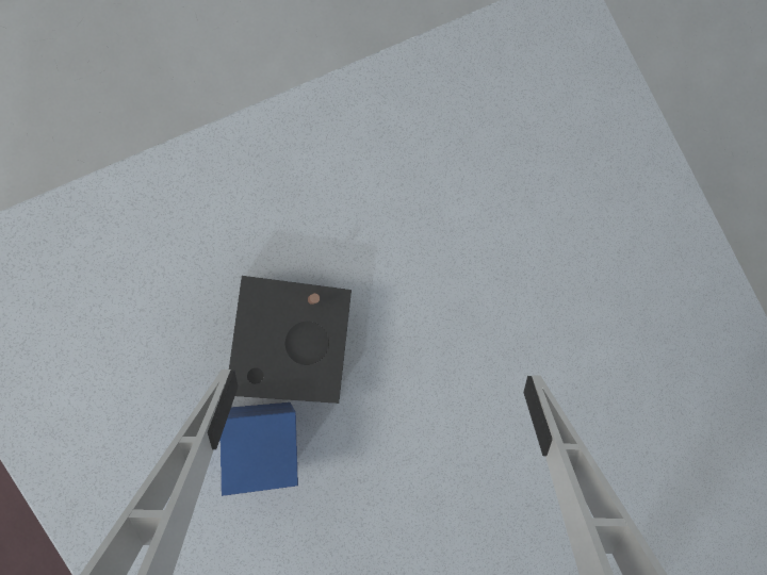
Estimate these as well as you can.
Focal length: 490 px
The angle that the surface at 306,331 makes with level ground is 0 deg.
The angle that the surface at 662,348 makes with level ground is 0 deg.
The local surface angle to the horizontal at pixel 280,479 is 0 deg.
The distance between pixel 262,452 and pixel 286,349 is 8 centimeters.
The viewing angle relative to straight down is 16 deg.
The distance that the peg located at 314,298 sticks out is 2 centimeters.
